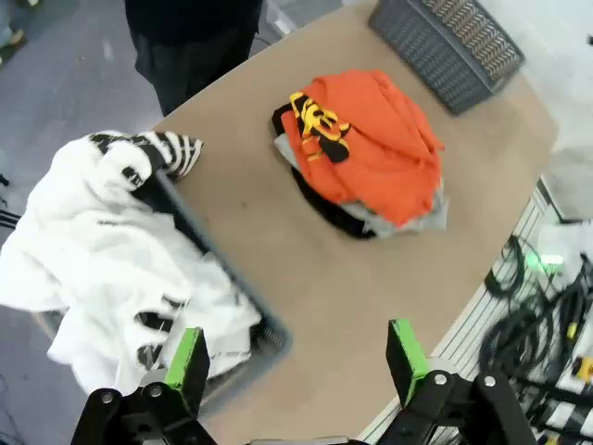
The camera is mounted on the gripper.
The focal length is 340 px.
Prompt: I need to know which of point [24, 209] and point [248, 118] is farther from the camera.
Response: point [24, 209]

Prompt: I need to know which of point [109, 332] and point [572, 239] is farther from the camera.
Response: point [572, 239]

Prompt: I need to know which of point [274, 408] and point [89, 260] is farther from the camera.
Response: point [274, 408]

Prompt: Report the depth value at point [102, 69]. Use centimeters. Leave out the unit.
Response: 131.3

